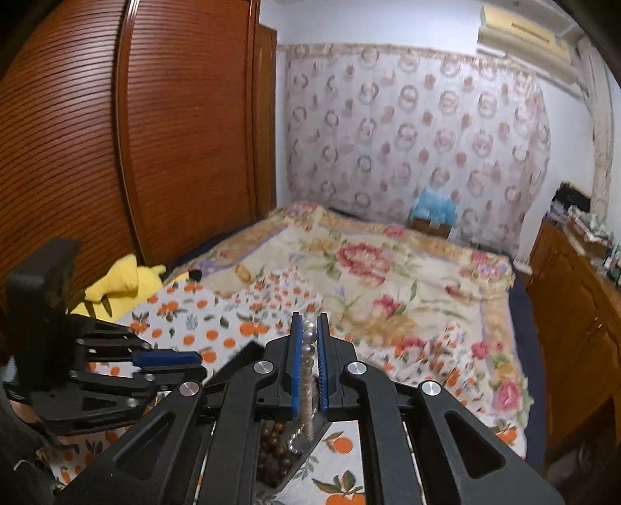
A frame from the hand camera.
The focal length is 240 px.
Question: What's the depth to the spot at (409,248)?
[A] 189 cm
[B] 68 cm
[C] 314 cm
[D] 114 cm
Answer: [D]

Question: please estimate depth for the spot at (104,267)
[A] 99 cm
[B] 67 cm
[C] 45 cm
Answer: [B]

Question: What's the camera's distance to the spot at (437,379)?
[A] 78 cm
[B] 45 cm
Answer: [B]

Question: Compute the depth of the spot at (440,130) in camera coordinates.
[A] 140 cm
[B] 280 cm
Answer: [A]

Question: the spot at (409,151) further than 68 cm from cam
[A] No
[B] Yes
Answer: [B]

